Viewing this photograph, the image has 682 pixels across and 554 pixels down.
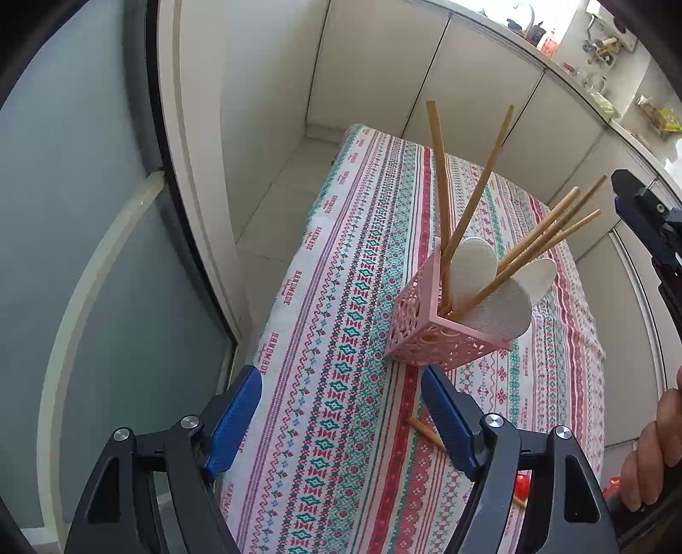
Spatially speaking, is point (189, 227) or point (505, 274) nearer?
point (505, 274)

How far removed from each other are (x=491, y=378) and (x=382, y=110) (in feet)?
3.321

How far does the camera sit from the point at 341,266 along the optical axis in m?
0.292

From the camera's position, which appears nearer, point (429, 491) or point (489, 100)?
point (429, 491)

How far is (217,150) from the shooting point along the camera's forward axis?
0.655 ft

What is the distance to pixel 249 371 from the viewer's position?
10.3cm

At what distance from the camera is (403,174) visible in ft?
1.395

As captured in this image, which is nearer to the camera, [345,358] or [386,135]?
[345,358]

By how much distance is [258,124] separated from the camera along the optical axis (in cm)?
52.0

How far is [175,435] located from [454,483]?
26.3 cm

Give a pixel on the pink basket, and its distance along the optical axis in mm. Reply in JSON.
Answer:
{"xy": [431, 336], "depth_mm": 191}

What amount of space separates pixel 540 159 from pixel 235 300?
128.3 cm

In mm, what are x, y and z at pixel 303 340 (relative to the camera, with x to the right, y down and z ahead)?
(-36, 39, 242)

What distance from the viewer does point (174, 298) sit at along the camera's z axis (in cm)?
23.4

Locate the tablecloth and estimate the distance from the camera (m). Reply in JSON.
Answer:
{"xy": [341, 298], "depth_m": 0.272}

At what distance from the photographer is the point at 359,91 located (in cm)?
77.4

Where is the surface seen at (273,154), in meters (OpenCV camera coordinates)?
(-0.214, -0.452, 0.708)

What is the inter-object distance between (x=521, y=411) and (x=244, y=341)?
48.9 centimetres

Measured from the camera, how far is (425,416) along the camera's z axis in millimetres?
233
